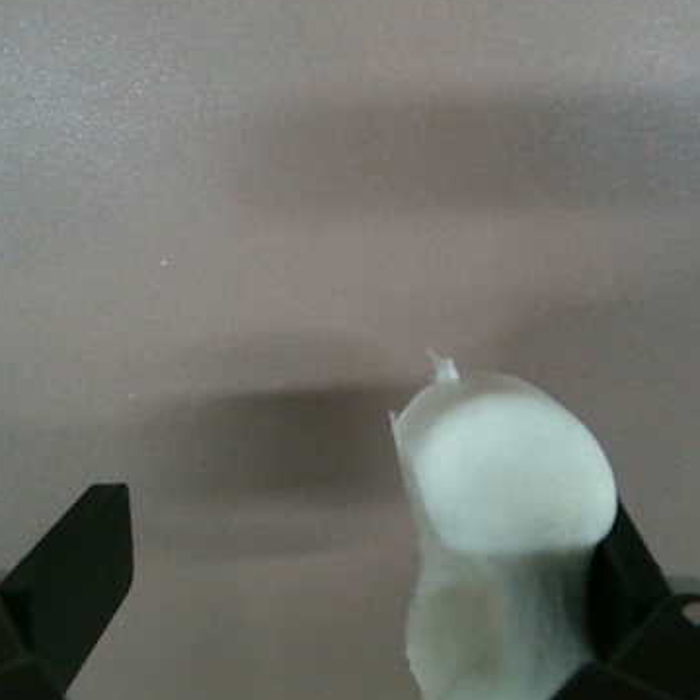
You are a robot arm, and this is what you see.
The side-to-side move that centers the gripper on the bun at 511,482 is 3.0cm right.
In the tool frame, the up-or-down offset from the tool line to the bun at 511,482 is 2.4cm up.
